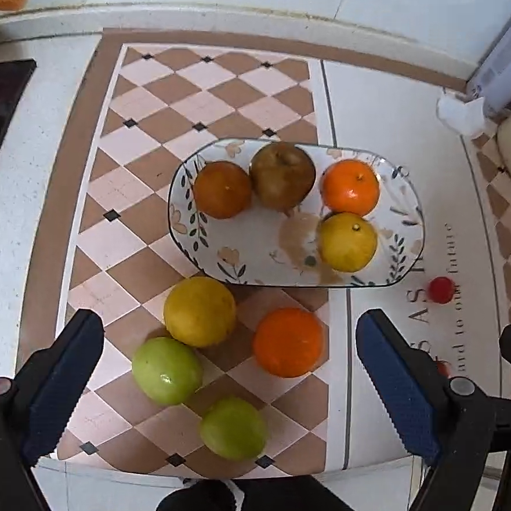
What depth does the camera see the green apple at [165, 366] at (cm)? Estimated at 26.3 cm.
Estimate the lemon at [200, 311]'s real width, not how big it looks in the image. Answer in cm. Somewhere near 6.0 cm.
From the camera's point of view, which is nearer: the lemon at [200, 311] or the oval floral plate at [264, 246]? Should be the lemon.
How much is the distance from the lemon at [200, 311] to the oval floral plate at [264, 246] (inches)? Best guess: 4.3 in.
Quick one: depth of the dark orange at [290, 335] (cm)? The depth is 28.2 cm.
